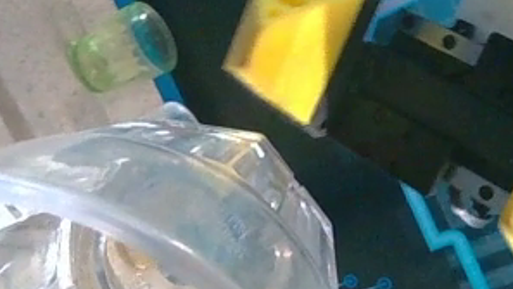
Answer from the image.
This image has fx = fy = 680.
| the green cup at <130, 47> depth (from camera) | 0.636 metres. |
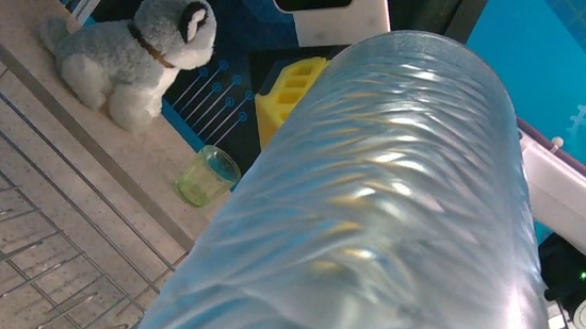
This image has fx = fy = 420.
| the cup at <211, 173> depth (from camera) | 0.622 metres. |
